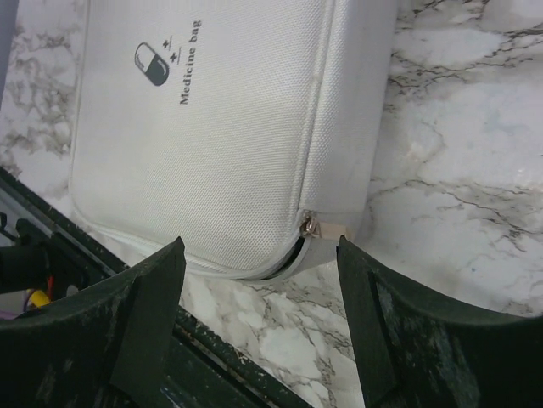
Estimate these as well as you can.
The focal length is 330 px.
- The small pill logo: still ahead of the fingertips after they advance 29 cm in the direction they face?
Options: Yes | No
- No
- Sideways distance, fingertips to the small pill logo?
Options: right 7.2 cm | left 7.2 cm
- left 7.2 cm
